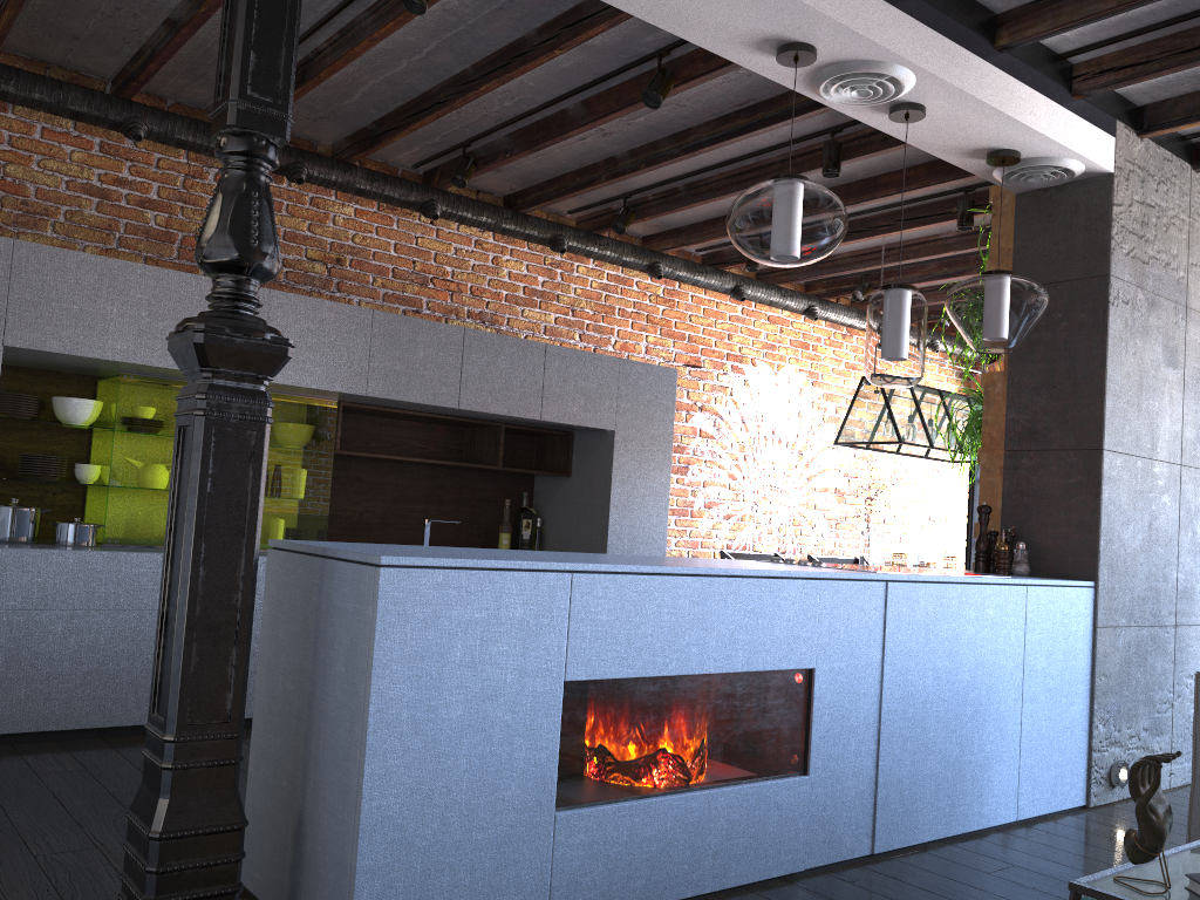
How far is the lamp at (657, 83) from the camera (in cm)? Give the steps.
Edge pixels: (663, 54), (642, 102)
True span ≈ 19.8 cm
Span in pixels = sqrt((663 - 642)^2 + (102 - 54)^2) = 52 px
Focal length ≈ 1040 px
Distance = focal length * true span / span in pixels = 1040 * 19.8 / 52 = 396.0 cm
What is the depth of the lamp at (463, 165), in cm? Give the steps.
Edge pixels: (471, 154), (457, 188)
True span ≈ 18.1 cm
Span in pixels = sqrt((471 - 457)^2 + (188 - 154)^2) = 37 px
Distance = focal length * true span / span in pixels = 1040 * 18.1 / 37 = 508.8 cm
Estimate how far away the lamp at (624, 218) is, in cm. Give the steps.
Edge pixels: (626, 197), (613, 231)
True span ≈ 20.0 cm
Span in pixels = sqrt((626 - 613)^2 + (231 - 197)^2) = 36 px
Distance = focal length * true span / span in pixels = 1040 * 20.0 / 36 = 577.8 cm
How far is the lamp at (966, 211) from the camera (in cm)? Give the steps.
Edge pixels: (965, 191), (965, 231)
True span ≈ 19.7 cm
Span in pixels = 231 - 191 = 40 px
Distance = focal length * true span / span in pixels = 1040 * 19.7 / 40 = 512.2 cm
